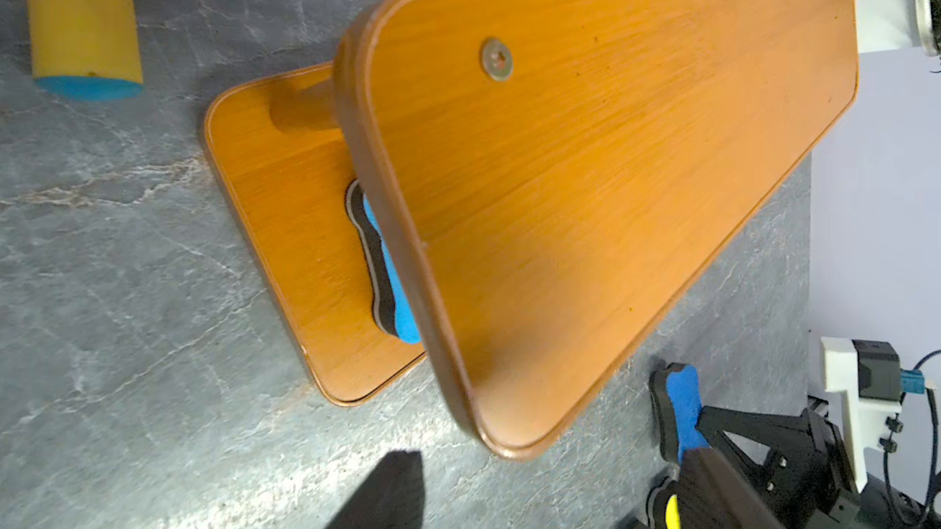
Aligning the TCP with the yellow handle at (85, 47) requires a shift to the left.
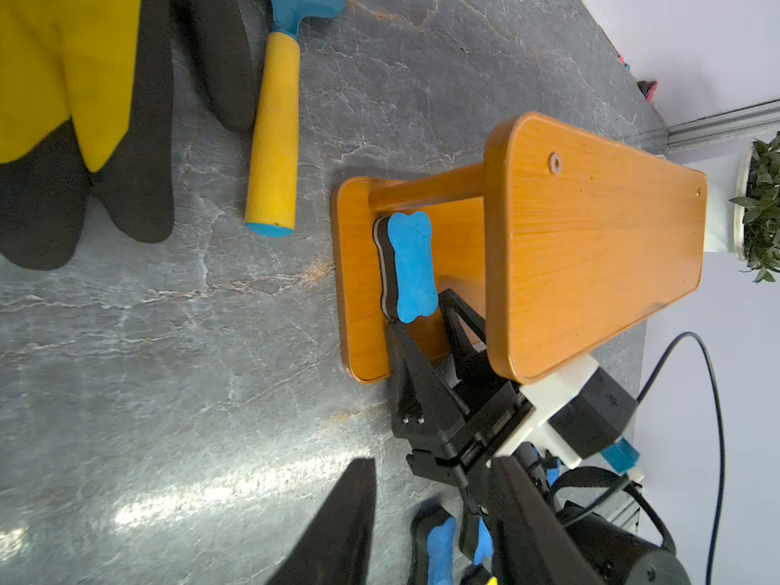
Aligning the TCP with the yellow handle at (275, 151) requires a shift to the left.
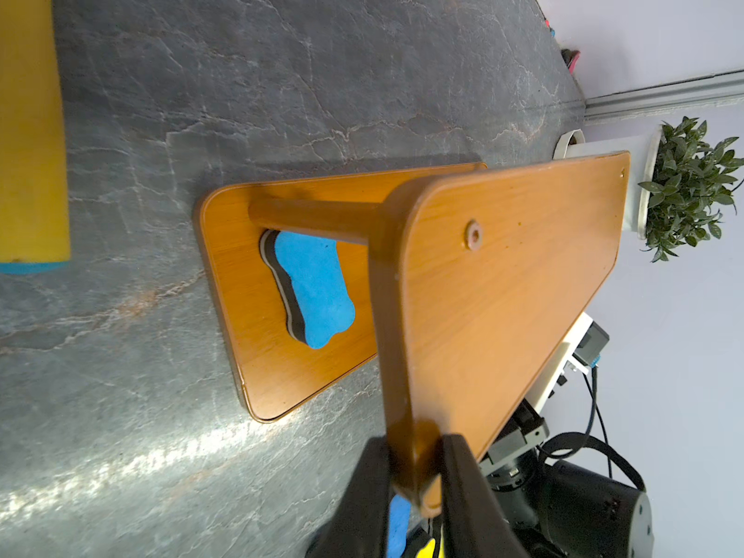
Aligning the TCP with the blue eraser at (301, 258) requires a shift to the left.
